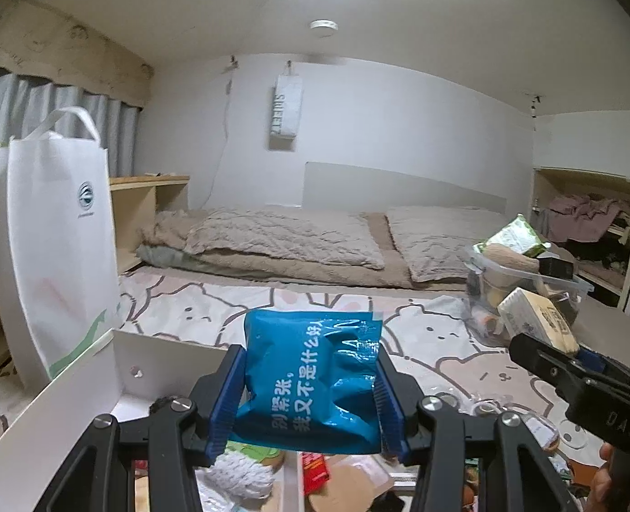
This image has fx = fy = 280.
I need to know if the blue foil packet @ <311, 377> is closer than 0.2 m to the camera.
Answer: yep
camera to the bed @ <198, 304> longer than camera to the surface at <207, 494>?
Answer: yep
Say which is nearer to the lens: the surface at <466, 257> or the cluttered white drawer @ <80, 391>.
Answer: the cluttered white drawer @ <80, 391>
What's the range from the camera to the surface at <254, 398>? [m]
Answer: 0.090 m
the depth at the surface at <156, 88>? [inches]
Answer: 42.6 in
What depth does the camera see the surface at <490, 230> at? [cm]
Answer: 109.6 cm
